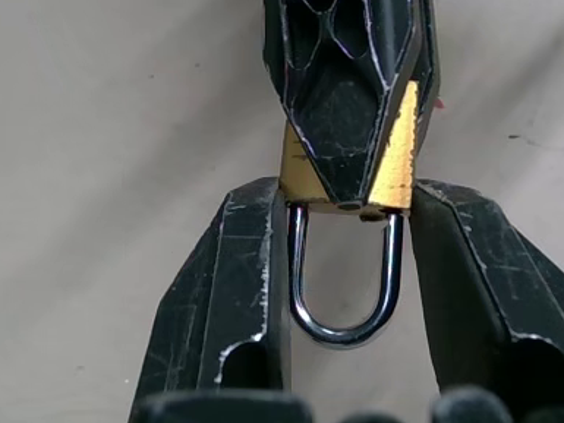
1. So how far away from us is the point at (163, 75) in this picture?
7.5 inches
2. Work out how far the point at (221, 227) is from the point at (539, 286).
1.6 inches
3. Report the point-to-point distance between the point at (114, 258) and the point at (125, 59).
2.7 inches
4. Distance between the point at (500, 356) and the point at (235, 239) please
1.4 inches
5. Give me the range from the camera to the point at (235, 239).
3.0 inches
